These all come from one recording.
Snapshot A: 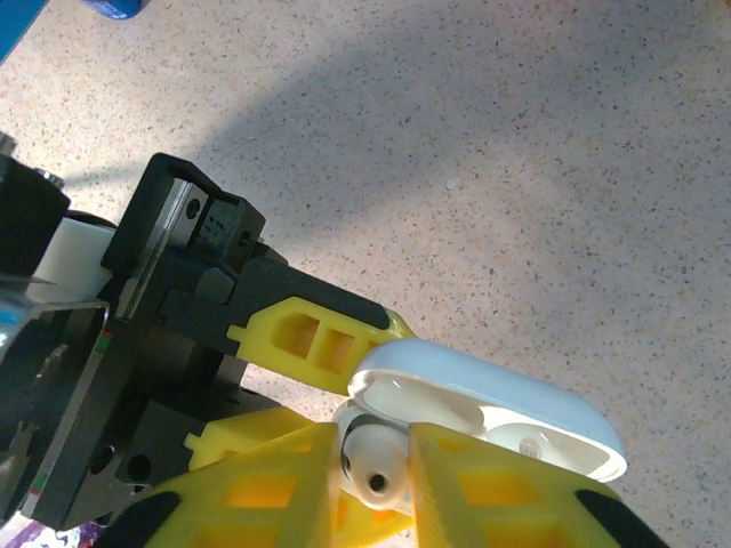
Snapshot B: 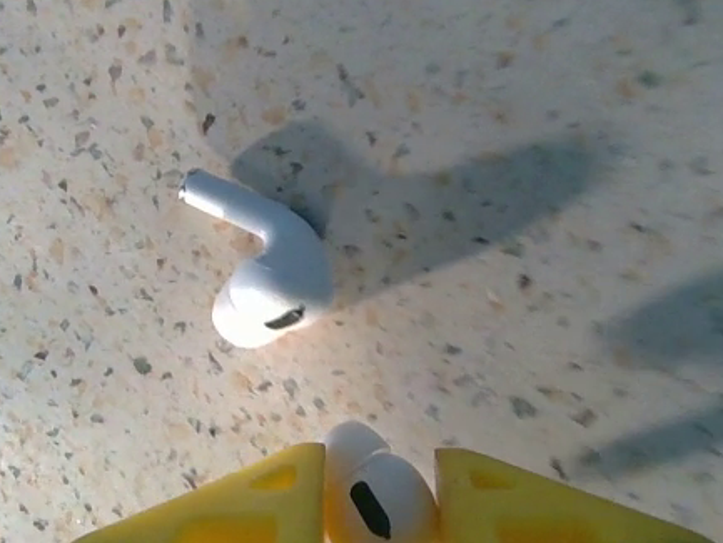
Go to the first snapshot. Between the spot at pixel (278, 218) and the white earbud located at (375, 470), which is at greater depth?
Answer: the spot at pixel (278, 218)
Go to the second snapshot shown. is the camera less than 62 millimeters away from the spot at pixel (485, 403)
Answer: nope
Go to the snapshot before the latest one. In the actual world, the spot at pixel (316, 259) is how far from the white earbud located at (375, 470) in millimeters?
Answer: 276 millimeters
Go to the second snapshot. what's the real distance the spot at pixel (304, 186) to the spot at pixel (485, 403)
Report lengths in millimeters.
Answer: 47 millimeters
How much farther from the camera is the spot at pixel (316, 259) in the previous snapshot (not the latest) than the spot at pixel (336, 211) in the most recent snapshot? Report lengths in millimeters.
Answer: 255 millimeters
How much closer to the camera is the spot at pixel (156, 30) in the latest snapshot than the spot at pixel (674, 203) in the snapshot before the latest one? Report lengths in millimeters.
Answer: 187 millimeters
